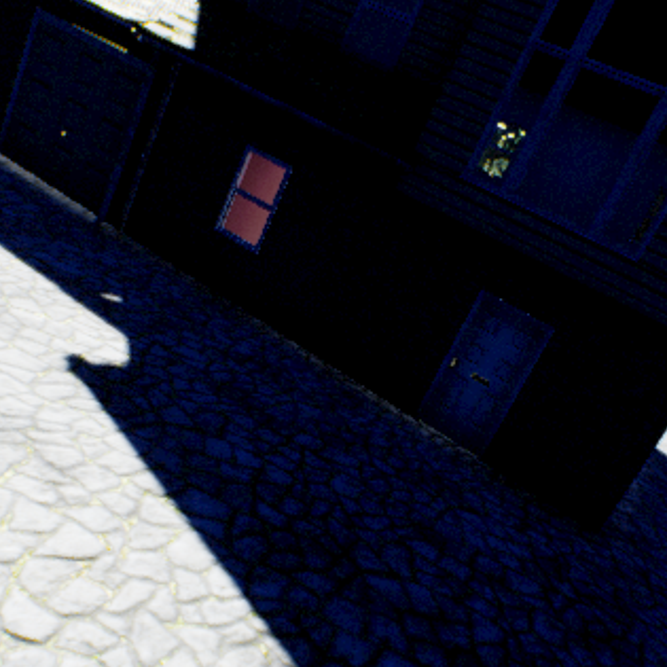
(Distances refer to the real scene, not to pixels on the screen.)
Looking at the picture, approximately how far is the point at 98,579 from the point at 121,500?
975mm

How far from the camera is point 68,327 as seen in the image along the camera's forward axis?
8.08m

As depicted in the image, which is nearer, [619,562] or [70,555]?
[70,555]

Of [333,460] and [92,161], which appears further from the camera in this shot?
[92,161]

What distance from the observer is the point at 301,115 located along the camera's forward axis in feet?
32.6

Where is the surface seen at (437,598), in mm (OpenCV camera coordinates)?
(945, 2413, 5899)

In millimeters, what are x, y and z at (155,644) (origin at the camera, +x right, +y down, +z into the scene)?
(-1085, 1916, 4038)

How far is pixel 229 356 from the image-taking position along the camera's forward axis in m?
9.55

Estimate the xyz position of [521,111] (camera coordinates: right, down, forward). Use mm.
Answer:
(5421, -6248, 19814)

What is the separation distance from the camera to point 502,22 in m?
8.89

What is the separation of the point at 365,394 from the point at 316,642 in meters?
6.17

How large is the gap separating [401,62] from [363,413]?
5422 millimetres

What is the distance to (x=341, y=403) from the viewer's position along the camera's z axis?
9793 mm

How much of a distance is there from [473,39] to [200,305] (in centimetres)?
563

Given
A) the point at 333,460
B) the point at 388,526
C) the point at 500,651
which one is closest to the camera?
the point at 500,651

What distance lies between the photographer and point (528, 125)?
1972cm

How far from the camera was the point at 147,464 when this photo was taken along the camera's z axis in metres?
5.96

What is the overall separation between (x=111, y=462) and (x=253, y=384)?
3.33 metres

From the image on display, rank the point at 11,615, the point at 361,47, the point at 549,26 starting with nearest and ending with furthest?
the point at 11,615
the point at 361,47
the point at 549,26

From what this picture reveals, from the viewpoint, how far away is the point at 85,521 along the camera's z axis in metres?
4.87

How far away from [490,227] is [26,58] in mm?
10908

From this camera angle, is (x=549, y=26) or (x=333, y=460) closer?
(x=333, y=460)

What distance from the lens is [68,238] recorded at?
1154 centimetres
